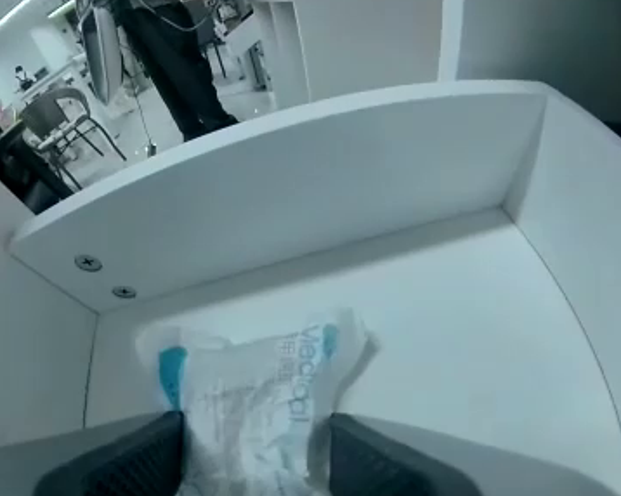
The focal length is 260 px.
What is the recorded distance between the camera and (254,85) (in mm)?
1866

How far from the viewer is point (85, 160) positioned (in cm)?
168.6

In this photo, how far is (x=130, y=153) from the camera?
61.59 inches

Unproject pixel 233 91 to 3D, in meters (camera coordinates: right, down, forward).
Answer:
(-0.551, -1.265, 1.899)

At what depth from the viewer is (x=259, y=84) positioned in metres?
1.842

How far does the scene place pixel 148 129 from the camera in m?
1.743

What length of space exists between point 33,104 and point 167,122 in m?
1.005

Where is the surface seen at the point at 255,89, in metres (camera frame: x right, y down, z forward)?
(-0.363, -1.224, 1.861)

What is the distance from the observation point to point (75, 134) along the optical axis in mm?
1280

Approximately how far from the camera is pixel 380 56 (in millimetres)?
632

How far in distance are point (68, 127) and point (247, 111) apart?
3.761 feet

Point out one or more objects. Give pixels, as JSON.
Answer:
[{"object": "crumpled packet", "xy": [254, 410]}, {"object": "open drawer", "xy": [507, 358]}]

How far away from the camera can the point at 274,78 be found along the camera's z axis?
1.298 meters
